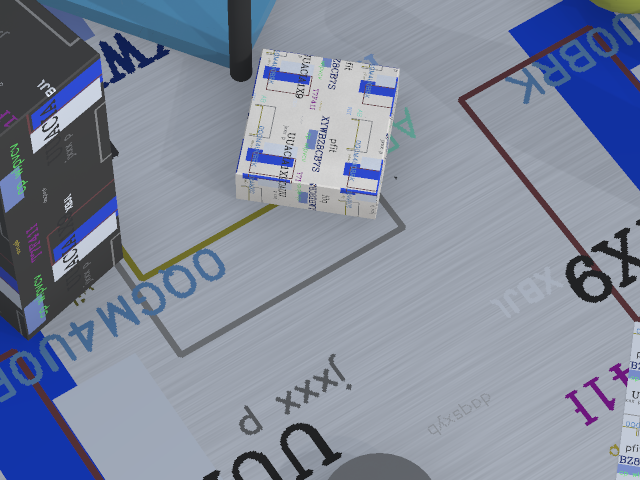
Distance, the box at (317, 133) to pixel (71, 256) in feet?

around 0.5 feet

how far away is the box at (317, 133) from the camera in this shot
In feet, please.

around 4.6 feet

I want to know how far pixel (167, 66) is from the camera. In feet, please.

around 4.8 feet

